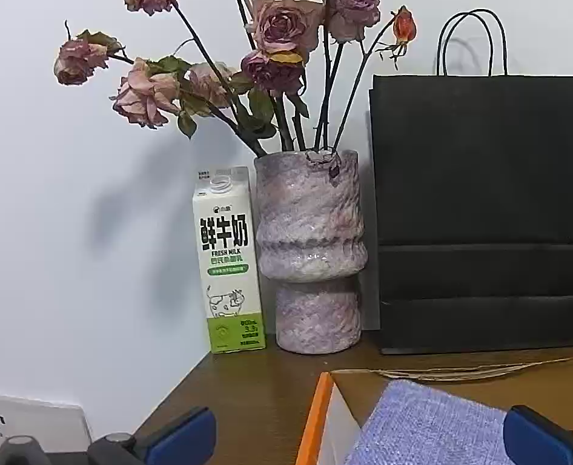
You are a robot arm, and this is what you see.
What's the difference between how far pixel column 514, row 361 is and how far pixel column 326, row 398 is from the camera (inches)? No need to be exact. 7
Tell me the distance from the camera to pixel column 407, row 341. Use inches. No need to be exact. 20
From where the camera sits, does pixel column 493, row 292 lie nearer than pixel column 120, row 416? True or false? True
I'm wondering how far pixel column 493, row 292 is from pixel column 514, row 361. Use inches. No need to be exact. 3
